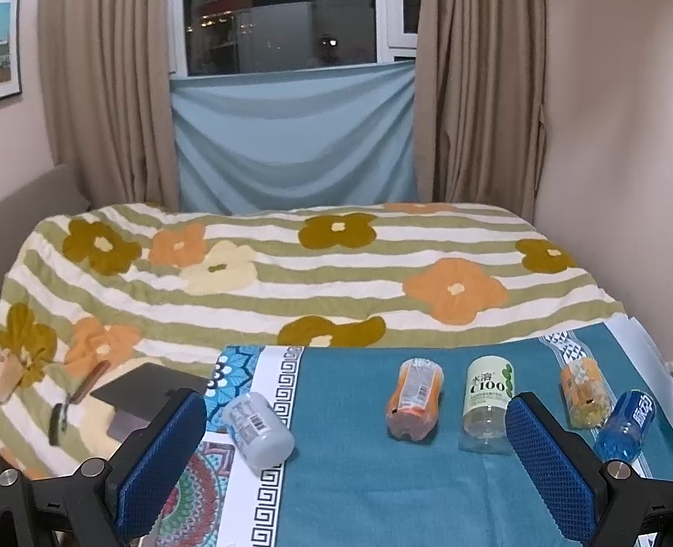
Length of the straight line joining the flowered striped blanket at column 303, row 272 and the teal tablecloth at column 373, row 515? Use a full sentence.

The vector from the flowered striped blanket at column 303, row 272 to the teal tablecloth at column 373, row 515 has a length of 77.3 cm.

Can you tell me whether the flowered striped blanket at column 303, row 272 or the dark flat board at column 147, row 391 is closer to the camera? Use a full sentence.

Comparing the flowered striped blanket at column 303, row 272 and the dark flat board at column 147, row 391, the smaller distance from the camera belongs to the dark flat board.

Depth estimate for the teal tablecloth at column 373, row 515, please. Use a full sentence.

From the lens, the teal tablecloth at column 373, row 515 is about 30.1 cm away.

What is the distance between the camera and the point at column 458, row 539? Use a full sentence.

The point at column 458, row 539 sits 26.5 cm from the camera.

